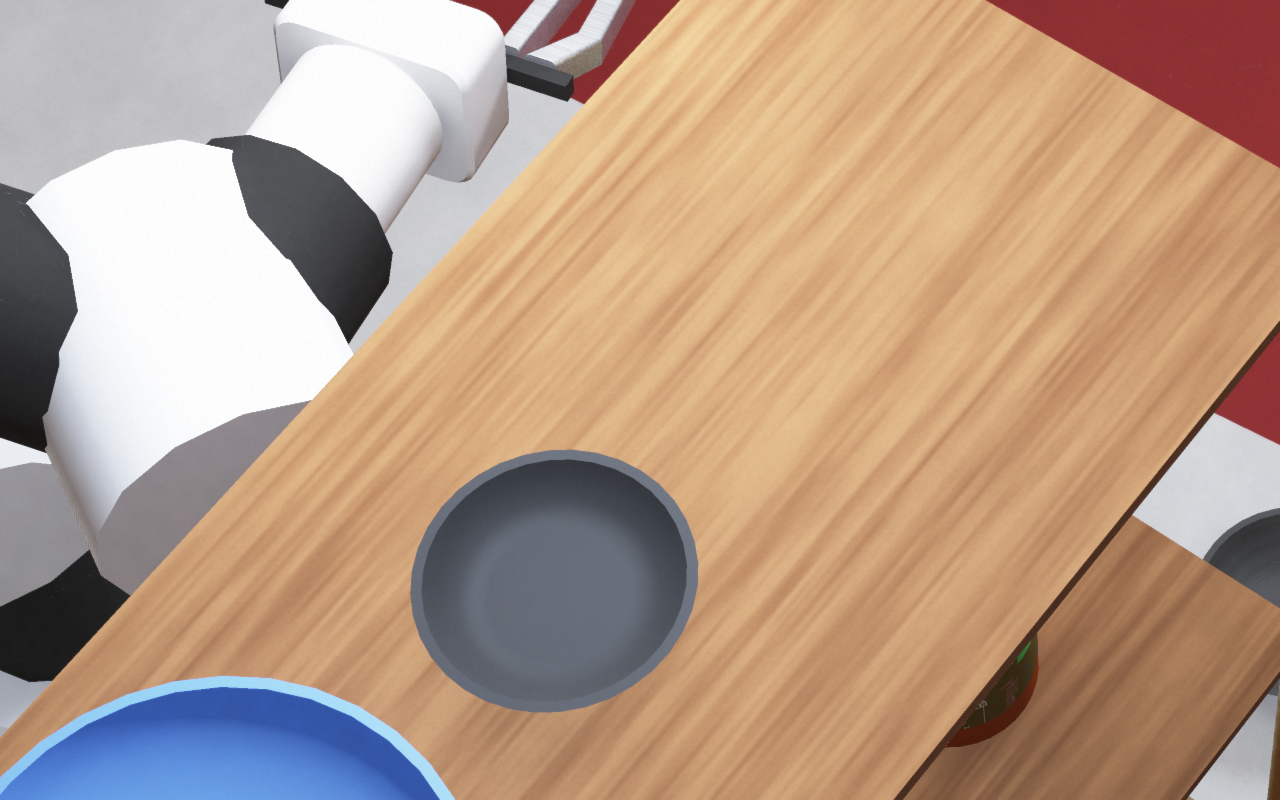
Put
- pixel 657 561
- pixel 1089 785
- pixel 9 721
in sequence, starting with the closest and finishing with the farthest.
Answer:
pixel 657 561 < pixel 1089 785 < pixel 9 721

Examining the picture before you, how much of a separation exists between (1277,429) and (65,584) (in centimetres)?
106.0

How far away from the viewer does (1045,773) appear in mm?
1114

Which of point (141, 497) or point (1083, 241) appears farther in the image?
point (141, 497)

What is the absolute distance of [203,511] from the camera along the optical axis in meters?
1.010

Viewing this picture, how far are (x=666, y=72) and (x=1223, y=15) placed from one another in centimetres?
149.8

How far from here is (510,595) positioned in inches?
34.14

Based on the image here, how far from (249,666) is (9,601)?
49.8 cm

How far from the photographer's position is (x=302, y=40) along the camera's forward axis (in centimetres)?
110.8

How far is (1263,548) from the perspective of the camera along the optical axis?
1.434 meters

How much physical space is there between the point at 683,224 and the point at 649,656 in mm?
139

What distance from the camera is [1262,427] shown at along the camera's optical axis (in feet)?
7.255

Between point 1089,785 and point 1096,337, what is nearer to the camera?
point 1096,337

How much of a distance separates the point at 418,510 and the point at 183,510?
0.464 ft

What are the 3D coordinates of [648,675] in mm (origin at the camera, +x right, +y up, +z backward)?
(2, -72, -856)

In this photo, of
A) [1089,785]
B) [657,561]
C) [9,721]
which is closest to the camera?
[657,561]

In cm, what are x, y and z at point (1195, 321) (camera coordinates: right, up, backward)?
(14.9, 2.1, -88.6)

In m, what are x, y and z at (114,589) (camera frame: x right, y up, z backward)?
(-0.229, -0.082, -1.432)

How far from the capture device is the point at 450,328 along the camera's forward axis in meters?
0.914

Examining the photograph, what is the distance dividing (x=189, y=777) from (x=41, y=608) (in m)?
0.568

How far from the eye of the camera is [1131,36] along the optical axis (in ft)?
7.793

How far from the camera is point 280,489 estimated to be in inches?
35.28
